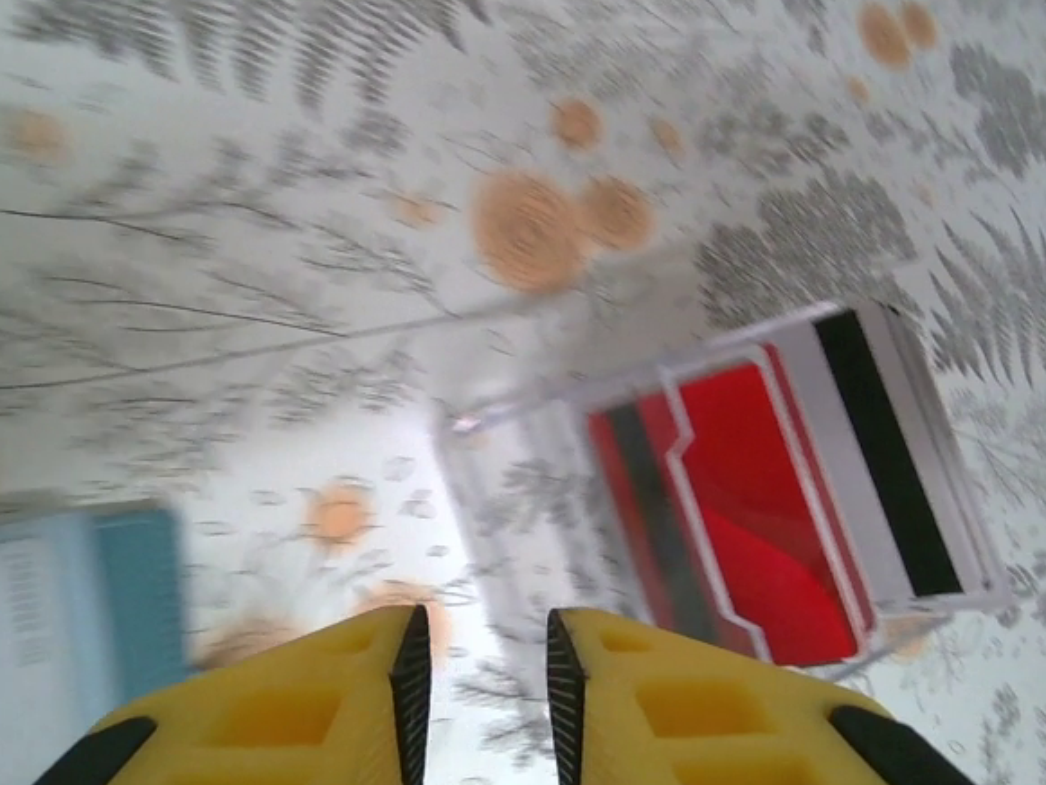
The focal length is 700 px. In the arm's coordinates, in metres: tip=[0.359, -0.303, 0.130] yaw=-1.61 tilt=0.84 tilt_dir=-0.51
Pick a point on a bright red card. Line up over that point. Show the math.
Bright red card: pixel (762, 490)
Going straight down, the gripper lands at: (306, 611)
Error right in the image ≈ 0.114 m
Error up in the image ≈ 0.030 m
Image right, in the arm's axes = (cos(yaw), sin(yaw)) = (cos(-1.61), sin(-1.61)) = (-0.039, -0.999)
Image up, in the arm's axes = (-sin(yaw), cos(yaw)) = (0.999, -0.039)
Move = error right × image right + error up × image up = 0.114 × (-0.039, -0.999) + 0.030 × (0.999, -0.039) = (0.026, -0.115) m
Goal = tip + move = (0.359, -0.303) + (0.026, -0.115) = (0.385, -0.418) m
Length of the move = √(0.026² + (-0.115)²) = 0.118 m
Lined up to begin with (within 0.02 m)? 0.118 ≥ 0.02, so no
